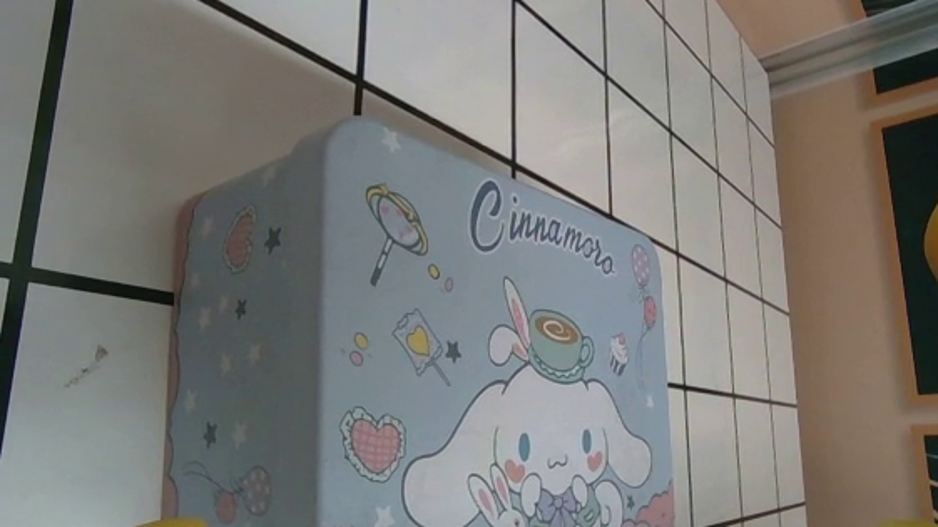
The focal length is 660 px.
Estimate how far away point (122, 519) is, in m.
0.175
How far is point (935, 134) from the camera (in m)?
0.727
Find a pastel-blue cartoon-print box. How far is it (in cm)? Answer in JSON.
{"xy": [443, 407], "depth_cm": 17.1}
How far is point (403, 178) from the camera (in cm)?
16.9
